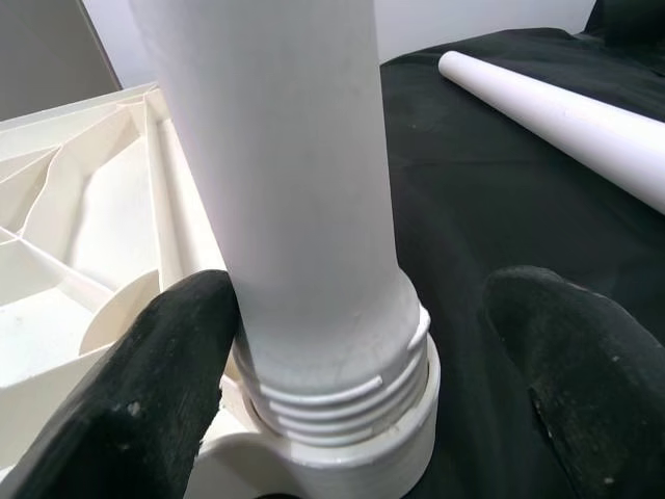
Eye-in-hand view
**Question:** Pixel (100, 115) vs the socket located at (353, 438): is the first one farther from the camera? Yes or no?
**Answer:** Yes

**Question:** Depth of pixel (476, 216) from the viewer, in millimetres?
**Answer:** ~195 millimetres

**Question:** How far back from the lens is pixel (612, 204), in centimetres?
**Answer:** ~18.3 centimetres

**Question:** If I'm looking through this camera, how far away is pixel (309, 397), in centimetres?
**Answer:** ~8.5 centimetres

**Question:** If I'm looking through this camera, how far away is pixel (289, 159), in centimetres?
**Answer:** ~6.5 centimetres

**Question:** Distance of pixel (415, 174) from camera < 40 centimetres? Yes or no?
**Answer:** Yes

